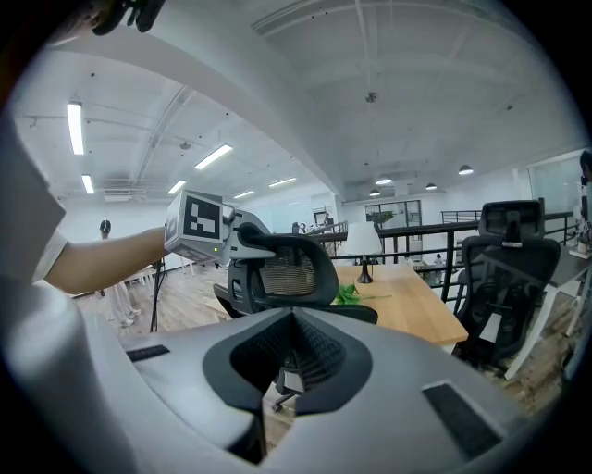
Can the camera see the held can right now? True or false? False
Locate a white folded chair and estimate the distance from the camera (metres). This image doesn't seem to have a white folded chair in it.
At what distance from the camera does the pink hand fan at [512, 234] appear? I don't see a pink hand fan.
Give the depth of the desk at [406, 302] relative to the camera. The camera depth at the desk at [406, 302] is 0.5 m.
